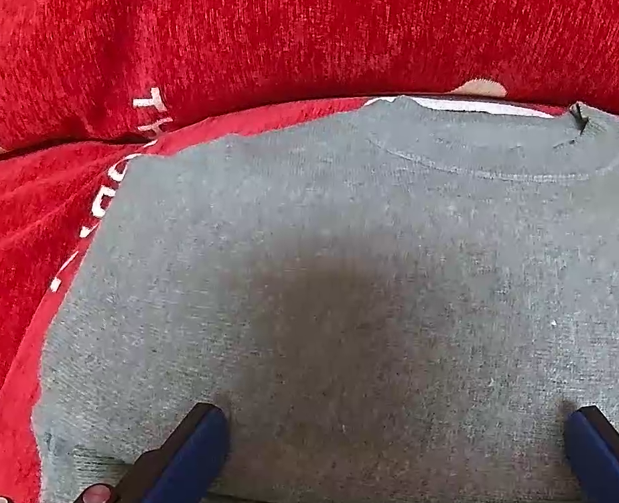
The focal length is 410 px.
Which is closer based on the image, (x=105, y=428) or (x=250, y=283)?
(x=105, y=428)

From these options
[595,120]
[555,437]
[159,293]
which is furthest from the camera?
[595,120]

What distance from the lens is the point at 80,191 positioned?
279mm

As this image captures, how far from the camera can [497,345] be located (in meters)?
0.118

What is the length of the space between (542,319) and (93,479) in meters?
0.160

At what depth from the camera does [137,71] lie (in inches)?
10.96

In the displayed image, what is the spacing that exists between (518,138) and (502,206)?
2.87 inches

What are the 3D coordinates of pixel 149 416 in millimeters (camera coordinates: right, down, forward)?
(-51, 48, 112)

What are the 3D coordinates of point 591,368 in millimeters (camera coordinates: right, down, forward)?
(87, 36, 103)

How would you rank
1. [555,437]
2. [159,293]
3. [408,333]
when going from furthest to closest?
[159,293]
[408,333]
[555,437]

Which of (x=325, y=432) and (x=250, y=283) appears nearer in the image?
(x=325, y=432)

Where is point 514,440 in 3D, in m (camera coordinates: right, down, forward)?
(0.055, 0.053, 0.095)

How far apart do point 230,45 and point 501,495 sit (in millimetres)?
282

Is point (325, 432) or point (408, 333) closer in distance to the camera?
point (325, 432)

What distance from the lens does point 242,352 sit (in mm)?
128

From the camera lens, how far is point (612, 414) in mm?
91

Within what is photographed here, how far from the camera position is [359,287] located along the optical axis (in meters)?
0.144

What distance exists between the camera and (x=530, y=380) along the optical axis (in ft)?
0.350

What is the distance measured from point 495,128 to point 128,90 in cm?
27.1

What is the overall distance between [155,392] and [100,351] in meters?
0.031

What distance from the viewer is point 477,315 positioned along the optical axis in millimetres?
128

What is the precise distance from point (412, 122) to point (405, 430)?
181 millimetres

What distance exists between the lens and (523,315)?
12.4 centimetres
